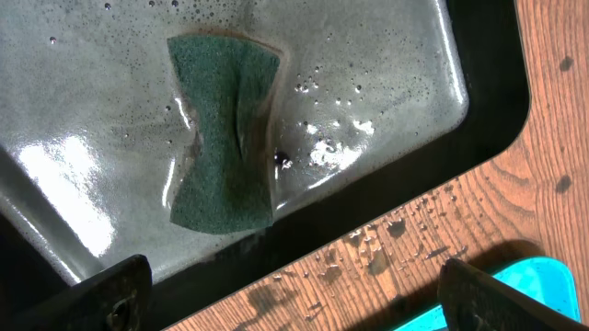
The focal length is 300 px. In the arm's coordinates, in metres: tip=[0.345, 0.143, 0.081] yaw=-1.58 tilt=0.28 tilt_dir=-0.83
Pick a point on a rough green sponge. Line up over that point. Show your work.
Rough green sponge: pixel (225, 68)
Going straight down, the gripper lands at: (269, 203)
Error right in the picture ≈ -0.018 m
Error up in the picture ≈ 0.064 m
Picture right, in the arm's axes = (cos(yaw), sin(yaw)) = (cos(-1.58), sin(-1.58)) = (-0.009, -1.000)
Picture up, in the arm's axes = (-sin(yaw), cos(yaw)) = (1.000, -0.009)
Move = error right × picture right + error up × picture up = -0.018 × (-0.009, -1.000) + 0.064 × (1.000, -0.009) = (0.064, 0.017) m
Target = tip + move = (0.345, 0.143) + (0.064, 0.017) = (0.409, 0.160) m
Length of the move = √(0.064² + 0.017²) = 0.066 m
Lined up before the move (within 0.02 m)? 0.066 ≥ 0.02, so no
